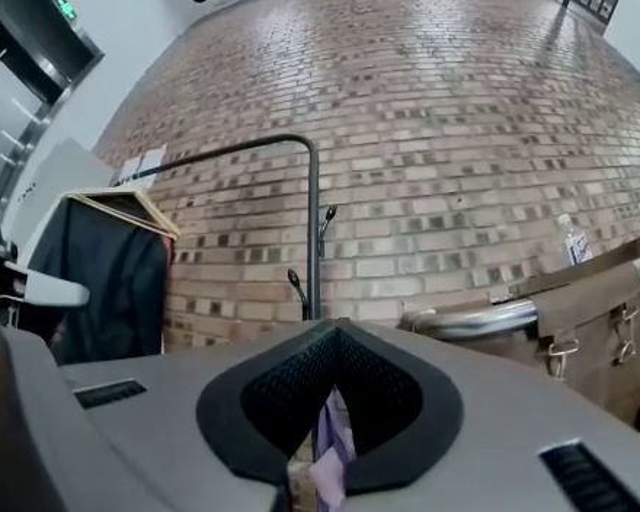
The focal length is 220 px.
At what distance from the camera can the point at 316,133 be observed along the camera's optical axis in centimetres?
81.6

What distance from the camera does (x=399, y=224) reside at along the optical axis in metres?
0.647

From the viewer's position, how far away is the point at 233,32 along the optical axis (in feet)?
4.885

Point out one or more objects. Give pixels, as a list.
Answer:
- purple bag [330, 461]

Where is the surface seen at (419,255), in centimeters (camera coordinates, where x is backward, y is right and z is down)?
(-61.1, 29.0, 0.5)

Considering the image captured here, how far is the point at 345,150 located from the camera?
760 mm

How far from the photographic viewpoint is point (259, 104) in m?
0.966

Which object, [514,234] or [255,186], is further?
[255,186]

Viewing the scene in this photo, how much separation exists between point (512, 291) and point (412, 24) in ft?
5.780

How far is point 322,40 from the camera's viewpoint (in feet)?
3.432

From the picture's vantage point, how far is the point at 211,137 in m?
0.985

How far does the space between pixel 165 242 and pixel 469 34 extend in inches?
83.01

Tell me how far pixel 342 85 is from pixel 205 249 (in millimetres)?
975

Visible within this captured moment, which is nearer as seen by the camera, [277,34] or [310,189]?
[310,189]

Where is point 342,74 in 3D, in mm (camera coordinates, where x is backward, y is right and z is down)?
(-885, 102, -925)

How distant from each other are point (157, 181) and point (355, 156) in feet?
3.452

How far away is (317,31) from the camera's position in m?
1.103

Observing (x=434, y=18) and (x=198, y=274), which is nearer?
(x=198, y=274)
